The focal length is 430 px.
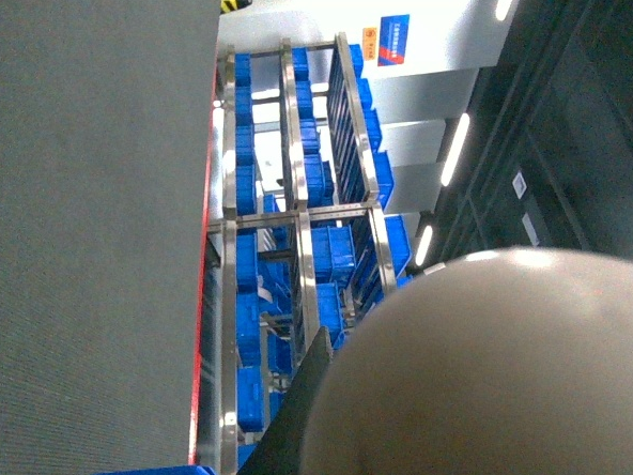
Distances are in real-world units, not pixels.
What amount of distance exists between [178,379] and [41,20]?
44.1 cm

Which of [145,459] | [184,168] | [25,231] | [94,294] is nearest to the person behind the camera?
[25,231]

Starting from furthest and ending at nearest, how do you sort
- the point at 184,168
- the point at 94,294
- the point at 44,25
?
the point at 184,168
the point at 94,294
the point at 44,25

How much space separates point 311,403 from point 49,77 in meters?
0.358

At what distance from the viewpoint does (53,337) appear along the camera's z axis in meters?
0.315

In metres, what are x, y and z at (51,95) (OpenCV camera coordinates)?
(-0.207, -0.111, 0.336)

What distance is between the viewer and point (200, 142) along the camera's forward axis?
0.802m

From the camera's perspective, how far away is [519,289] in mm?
72

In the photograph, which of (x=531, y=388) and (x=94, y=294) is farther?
(x=94, y=294)

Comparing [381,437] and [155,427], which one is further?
[155,427]

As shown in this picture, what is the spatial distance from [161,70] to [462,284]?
641 millimetres

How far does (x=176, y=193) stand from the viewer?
64.8 centimetres

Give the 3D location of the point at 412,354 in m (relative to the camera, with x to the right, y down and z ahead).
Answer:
(0.016, 0.020, 0.071)

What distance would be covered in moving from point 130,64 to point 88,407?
14.76 inches

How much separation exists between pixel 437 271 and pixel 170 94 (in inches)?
25.61

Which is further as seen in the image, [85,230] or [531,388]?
[85,230]

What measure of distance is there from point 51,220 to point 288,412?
1.002 feet

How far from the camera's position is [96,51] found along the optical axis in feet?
1.369

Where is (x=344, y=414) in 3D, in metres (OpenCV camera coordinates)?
(0.005, 0.031, 0.075)

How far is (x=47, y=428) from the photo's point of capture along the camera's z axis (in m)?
0.301

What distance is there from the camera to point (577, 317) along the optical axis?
6.6cm

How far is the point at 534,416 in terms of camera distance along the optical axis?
60mm

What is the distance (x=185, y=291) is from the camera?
65.1cm
